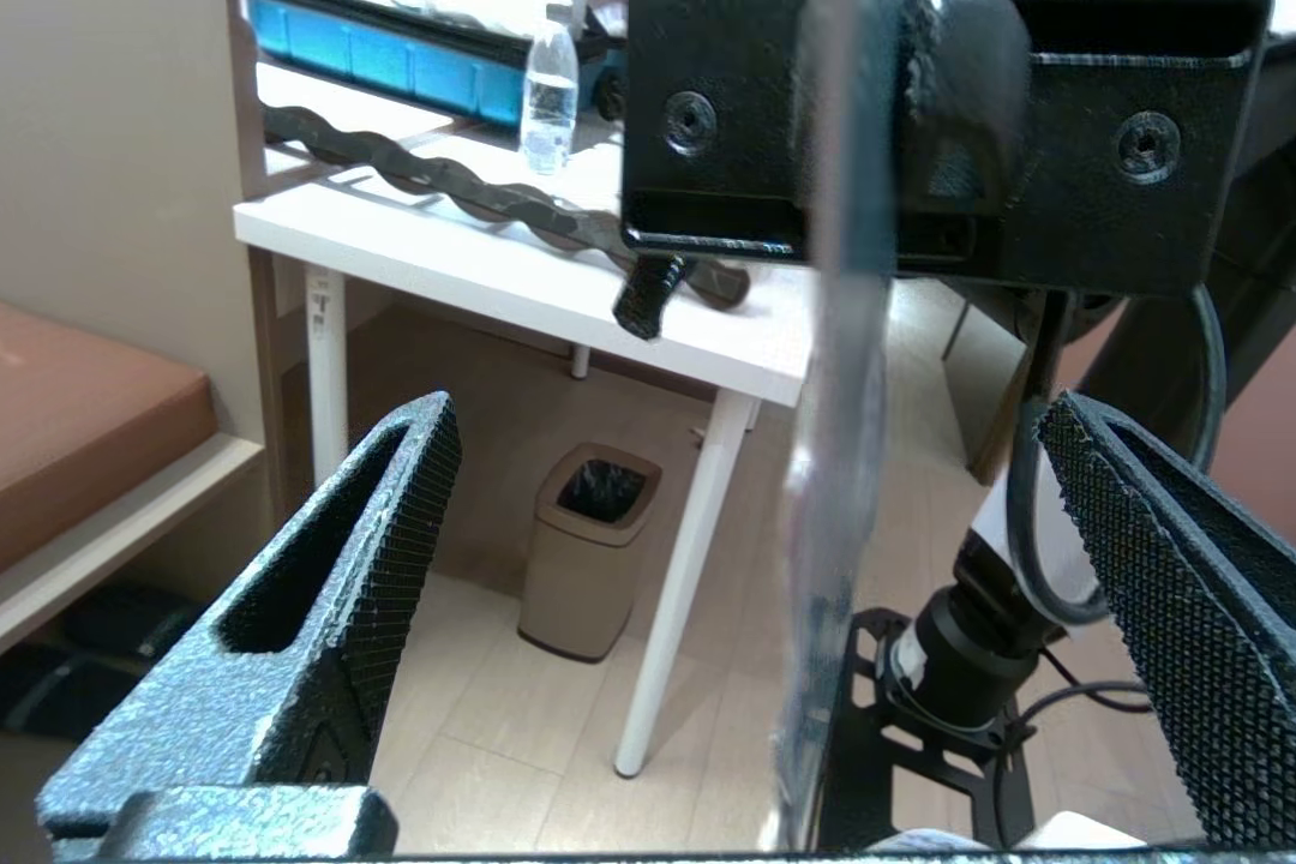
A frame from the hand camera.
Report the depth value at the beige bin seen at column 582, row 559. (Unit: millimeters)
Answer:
1174 mm.
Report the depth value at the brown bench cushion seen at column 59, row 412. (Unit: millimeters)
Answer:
752 mm.
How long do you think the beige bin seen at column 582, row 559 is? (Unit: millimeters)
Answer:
354 mm.
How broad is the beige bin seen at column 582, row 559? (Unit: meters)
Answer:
0.168 m.
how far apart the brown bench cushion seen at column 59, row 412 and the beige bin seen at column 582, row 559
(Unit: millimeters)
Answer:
656 mm.
